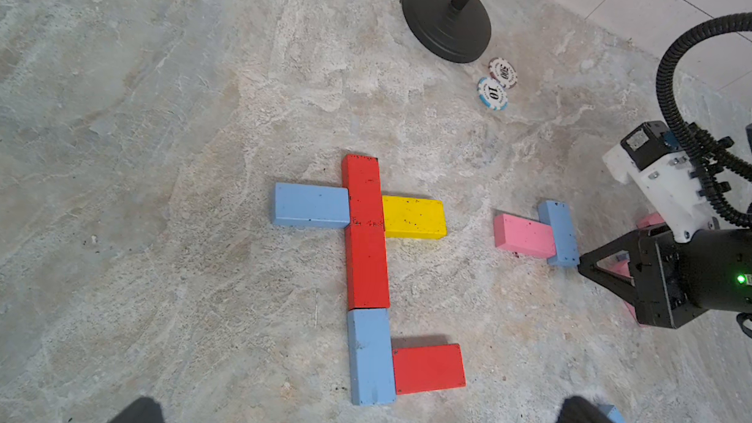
claw tip to the red block at pixel 429,367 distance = 233 mm
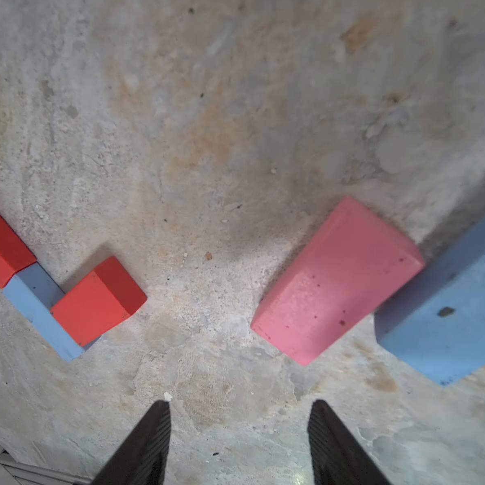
claw tip to the red block at pixel 106,297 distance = 90 mm
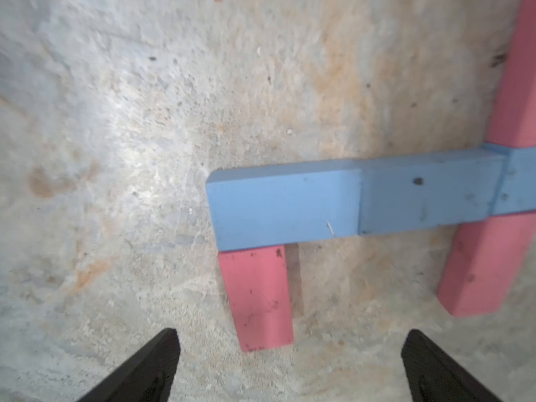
claw tip to the end light blue block at pixel 278,204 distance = 51 mm
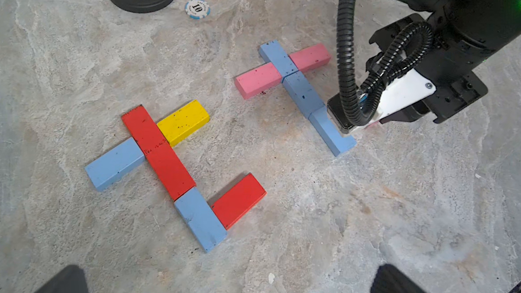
claw tip to the yellow block at pixel 190,118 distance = 286 mm
